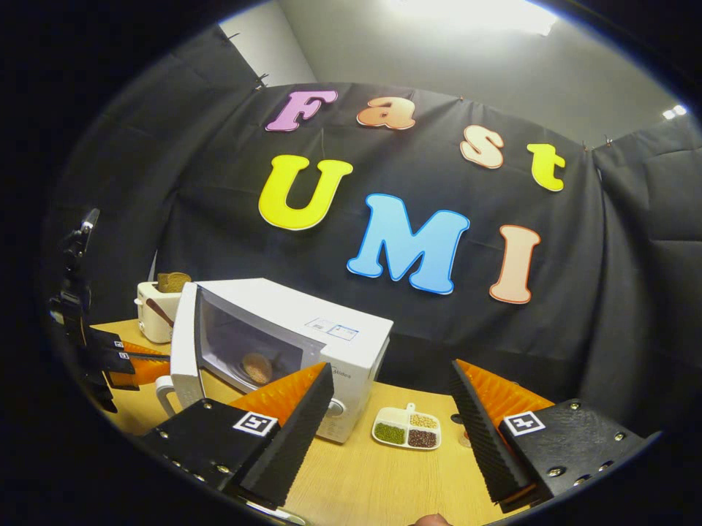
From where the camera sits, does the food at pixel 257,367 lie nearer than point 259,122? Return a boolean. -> true
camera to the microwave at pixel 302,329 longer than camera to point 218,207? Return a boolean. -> false
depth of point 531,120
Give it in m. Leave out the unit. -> 0.632
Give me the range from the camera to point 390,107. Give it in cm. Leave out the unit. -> 77.0
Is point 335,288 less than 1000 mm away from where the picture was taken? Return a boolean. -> true
